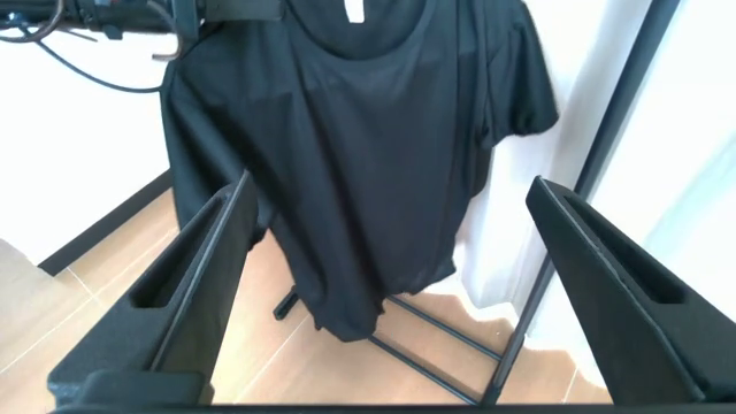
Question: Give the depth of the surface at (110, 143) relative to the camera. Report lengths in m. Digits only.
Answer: 1.5

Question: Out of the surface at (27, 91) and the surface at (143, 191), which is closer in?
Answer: surface at (27, 91)

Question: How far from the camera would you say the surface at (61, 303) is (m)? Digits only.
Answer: 1.5

